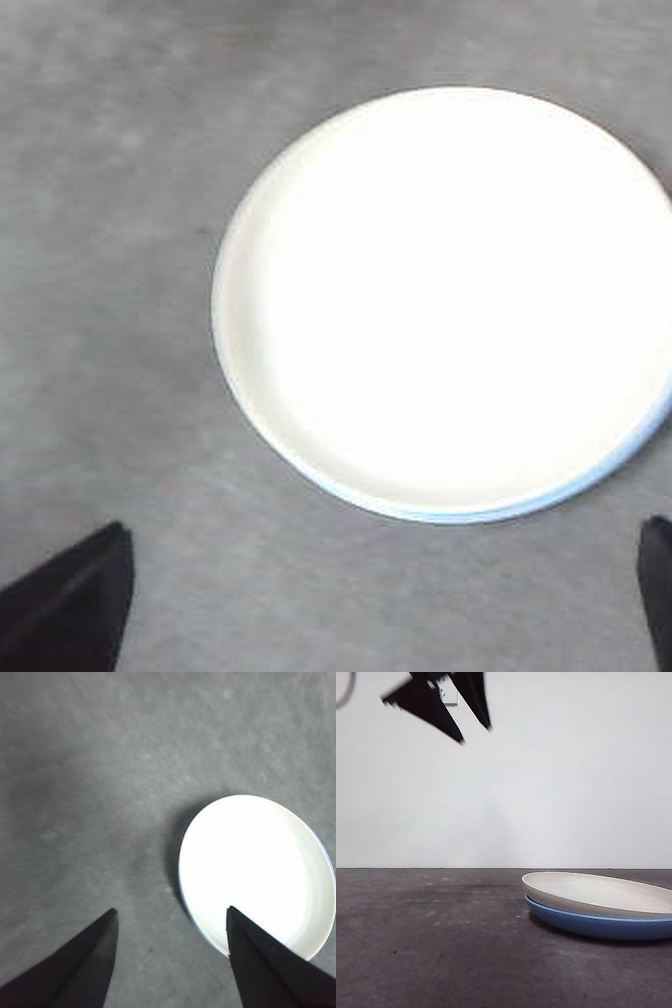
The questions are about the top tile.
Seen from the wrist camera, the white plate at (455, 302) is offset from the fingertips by 32 mm right.
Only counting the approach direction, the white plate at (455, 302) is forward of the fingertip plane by 296 mm.
